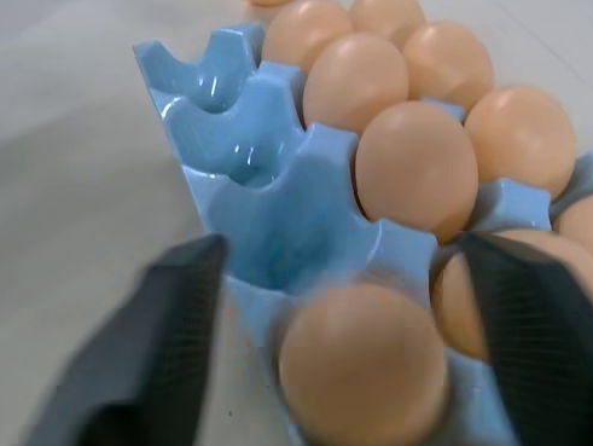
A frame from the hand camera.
From where this photo was taken, how far away is the light blue moulded egg carton located at column 256, row 206? I need it in cm. Answer in a sentence.
Answer: Along the camera's viewing axis, the light blue moulded egg carton located at column 256, row 206 is 15.6 cm out.
Let me check the distance from the spot at pixel column 381, row 138 to the spot at pixel column 236, row 227. I need it in cm. Answer in a sentence.
Answer: distance from the spot at pixel column 381, row 138 to the spot at pixel column 236, row 227 is roughly 5.3 cm
Give a pixel on a smooth tan-orange egg, and its distance along the optical axis in cm.
Answer: column 364, row 371, 9.9 cm
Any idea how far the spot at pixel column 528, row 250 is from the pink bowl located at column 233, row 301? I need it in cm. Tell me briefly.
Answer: I can't spot any pink bowl.
